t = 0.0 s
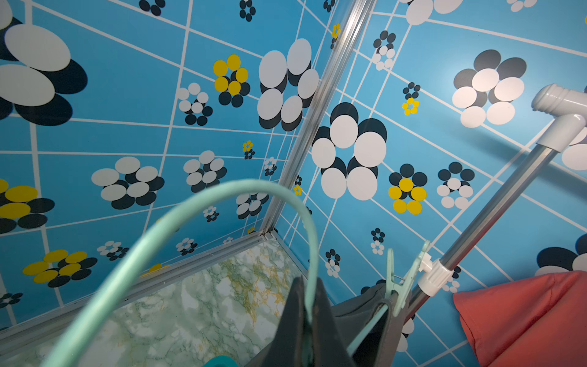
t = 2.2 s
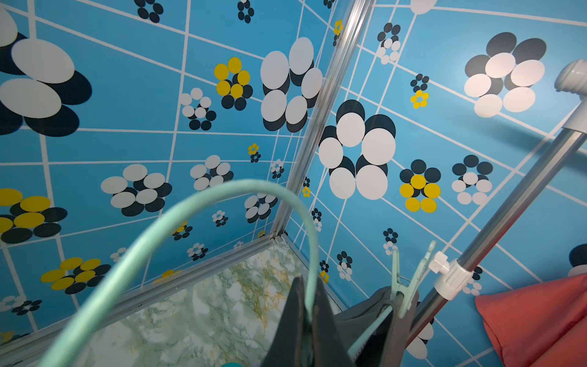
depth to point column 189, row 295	51.0 centimeters
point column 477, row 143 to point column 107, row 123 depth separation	10.0 centimeters
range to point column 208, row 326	47.0 centimeters
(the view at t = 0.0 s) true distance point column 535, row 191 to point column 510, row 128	12.0 centimeters
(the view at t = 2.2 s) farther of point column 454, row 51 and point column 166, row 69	point column 454, row 51
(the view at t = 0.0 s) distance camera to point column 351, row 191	61.2 centimeters
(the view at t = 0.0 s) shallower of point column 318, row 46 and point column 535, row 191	point column 535, row 191
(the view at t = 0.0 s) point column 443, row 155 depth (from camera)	46.9 centimeters
